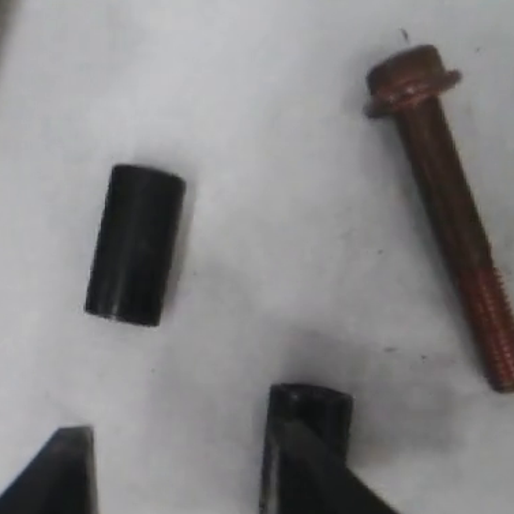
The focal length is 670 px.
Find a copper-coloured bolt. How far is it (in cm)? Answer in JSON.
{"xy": [450, 217], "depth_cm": 14.0}
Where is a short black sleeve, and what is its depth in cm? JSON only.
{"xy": [134, 244], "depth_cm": 14.3}
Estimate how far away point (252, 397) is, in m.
0.154
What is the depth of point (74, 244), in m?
0.160
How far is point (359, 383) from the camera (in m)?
0.150
